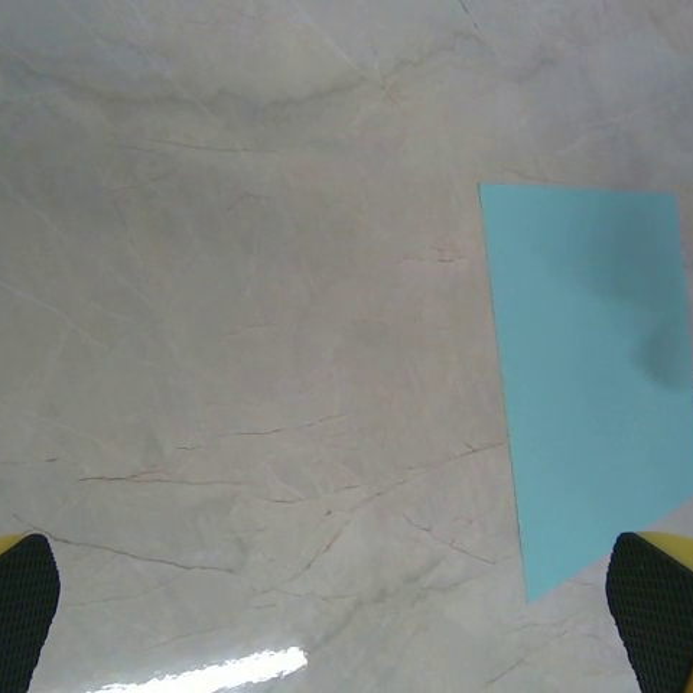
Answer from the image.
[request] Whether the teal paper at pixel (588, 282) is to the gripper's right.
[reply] yes
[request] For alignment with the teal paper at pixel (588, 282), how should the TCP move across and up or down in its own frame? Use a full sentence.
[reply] It's 13.7 cm to the right and 2.6 cm down in the gripper's frame.
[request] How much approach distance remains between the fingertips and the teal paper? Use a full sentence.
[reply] The fingertips would come level with the teal paper after a forward move of 21.1 cm.
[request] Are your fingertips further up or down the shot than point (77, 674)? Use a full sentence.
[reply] In the shot, the fingertips appear further up.
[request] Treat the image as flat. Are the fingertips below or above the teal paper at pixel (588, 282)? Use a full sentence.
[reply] In the image, the fingertips are below the teal paper at pixel (588, 282).
